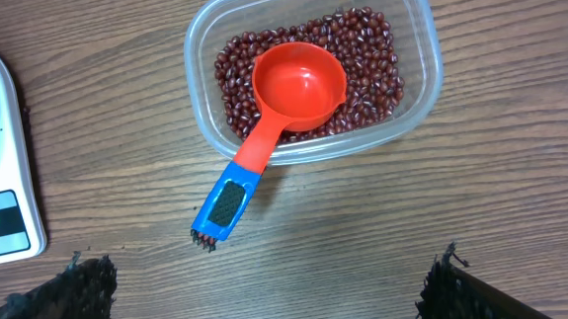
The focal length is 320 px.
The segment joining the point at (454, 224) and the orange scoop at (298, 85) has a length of 0.170 metres.
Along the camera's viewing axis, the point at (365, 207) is 0.271 metres out.
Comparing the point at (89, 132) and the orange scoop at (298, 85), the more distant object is the point at (89, 132).
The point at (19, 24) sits 0.296 metres from the camera.
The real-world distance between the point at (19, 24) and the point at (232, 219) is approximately 0.299 metres.
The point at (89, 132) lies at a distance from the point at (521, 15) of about 0.386 metres.
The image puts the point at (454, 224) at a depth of 0.266 metres.
